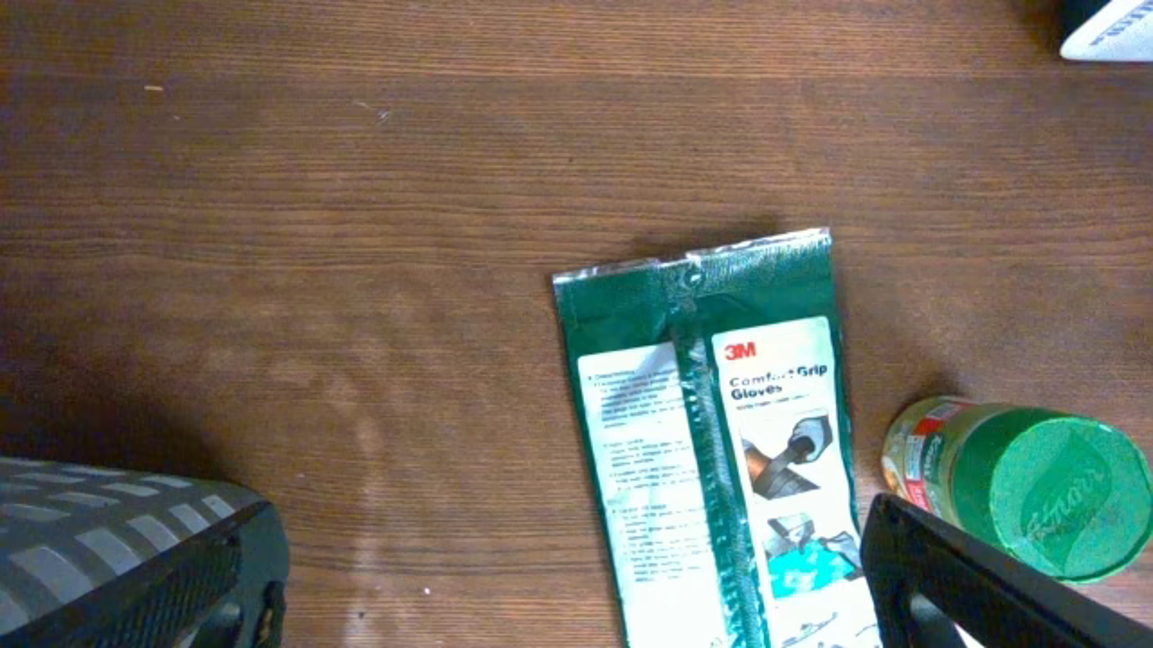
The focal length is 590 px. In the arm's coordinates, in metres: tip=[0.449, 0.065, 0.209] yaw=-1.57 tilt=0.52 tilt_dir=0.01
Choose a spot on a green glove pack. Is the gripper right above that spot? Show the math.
Green glove pack: at (703, 332)
Spot straight below the gripper: (579, 415)
Error right in the picture: about 0.064 m
Error up in the picture: about 0.044 m
Picture right, in the arm's axes = (cos(yaw), sin(yaw)) = (cos(-1.57), sin(-1.57)) = (0.001, -1.000)
Picture up, in the arm's axes = (-sin(yaw), cos(yaw)) = (1.000, 0.001)
Move = error right * picture right + error up * picture up = 0.064 * (0.001, -1.000) + 0.044 * (1.000, 0.001) = (0.044, -0.064) m
New position = tip + move = (0.449, 0.065) + (0.044, -0.064) = (0.493, 0.001) m
Distance to move = sqrt(0.044^2 + (-0.064)^2) = 0.078 m
Lined up (within 0.02 m)? 0.078 >= 0.02, so no
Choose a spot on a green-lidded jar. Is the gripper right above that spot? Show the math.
Green-lidded jar: at (1027, 474)
Spot straight below the gripper: (579, 415)
Error right in the picture: about 0.177 m
Error up in the picture: about -0.015 m
Picture right, in the arm's axes = (cos(yaw), sin(yaw)) = (cos(-1.57), sin(-1.57)) = (0.001, -1.000)
Picture up, in the arm's axes = (-sin(yaw), cos(yaw)) = (1.000, 0.001)
Move = error right * picture right + error up * picture up = 0.177 * (0.001, -1.000) + (-0.015) * (1.000, 0.001) = (-0.015, -0.177) m
New position = tip + move = (0.449, 0.065) + (-0.015, -0.177) = (0.434, -0.112) m
Distance to move = sqrt((-0.015)^2 + (-0.177)^2) = 0.178 m
Lined up (within 0.02 m)? 0.178 >= 0.02, so no
